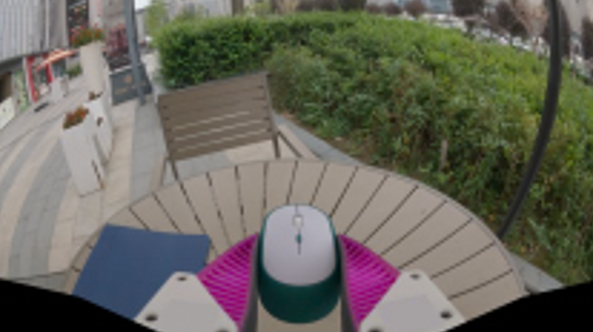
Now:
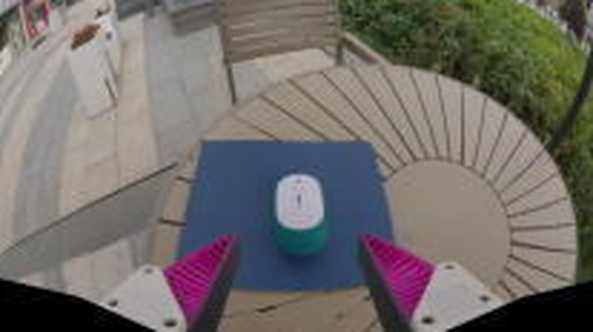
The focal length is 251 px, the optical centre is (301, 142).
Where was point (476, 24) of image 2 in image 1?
[441, 84]
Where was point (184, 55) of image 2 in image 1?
hidden
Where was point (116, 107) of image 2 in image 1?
[102, 189]
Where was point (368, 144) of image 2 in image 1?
[208, 237]
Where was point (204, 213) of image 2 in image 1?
[93, 269]
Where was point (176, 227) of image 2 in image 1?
[80, 274]
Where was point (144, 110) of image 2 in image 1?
[126, 196]
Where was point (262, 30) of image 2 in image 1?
[199, 130]
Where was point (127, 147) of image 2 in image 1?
hidden
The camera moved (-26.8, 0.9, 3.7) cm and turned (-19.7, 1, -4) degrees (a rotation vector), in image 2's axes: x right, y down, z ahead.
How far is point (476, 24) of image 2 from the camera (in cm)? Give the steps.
In image 1: (441, 84)
Lens distortion: too large to triangulate
Depth ~ 134.0 cm
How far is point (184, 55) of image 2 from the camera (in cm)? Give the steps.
In image 1: hidden, so can't triangulate
Depth ~ 205.0 cm
